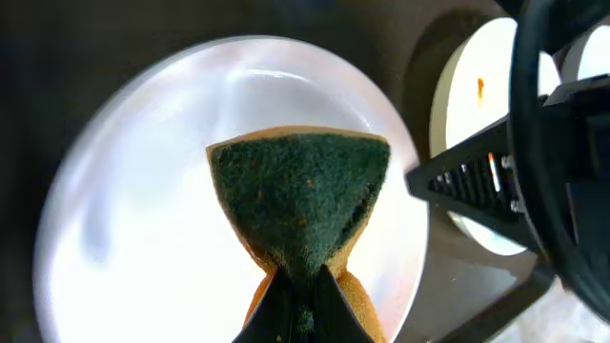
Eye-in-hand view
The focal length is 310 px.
Operator: Can you see a green-and-yellow sponge?
Robot: yes
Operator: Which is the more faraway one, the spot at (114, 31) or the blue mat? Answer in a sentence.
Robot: I can't answer that: there isn't a blue mat in the photo.
